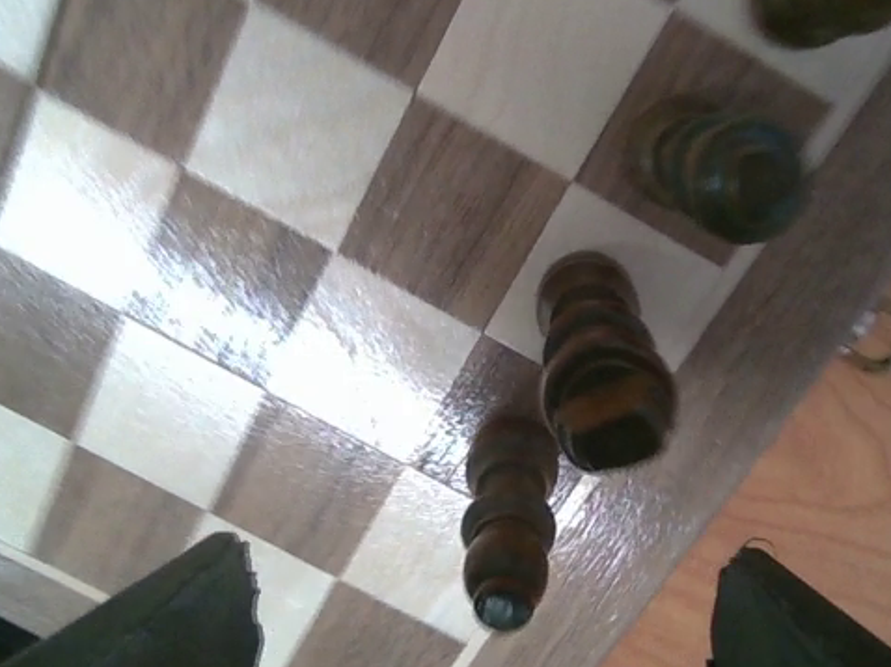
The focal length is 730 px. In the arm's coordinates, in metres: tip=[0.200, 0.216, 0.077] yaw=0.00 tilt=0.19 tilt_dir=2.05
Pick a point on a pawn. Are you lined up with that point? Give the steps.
Pawn: pixel (509, 530)
Spot straight below the gripper: (495, 557)
Gap right in the image ≈ 0.001 m
Gap up in the image ≈ 0.001 m
Image right, in the arm's axes = (cos(yaw), sin(yaw)) = (cos(0.00), sin(0.00)) = (1.000, 0.000)
Image up, in the arm's axes = (-sin(yaw), cos(yaw)) = (0.000, 1.000)
Move = gap right × image right + gap up × image up = 0.001 × (1.000, 0.000) + 0.001 × (0.000, 1.000) = (0.001, 0.001) m
Target = tip + move = (0.200, 0.216) + (0.001, 0.001) = (0.201, 0.217) m
Distance to move = √(0.001² + 0.001²) = 0.001 m
Lined up (within 0.02 m)? 0.001 < 0.02, so yes
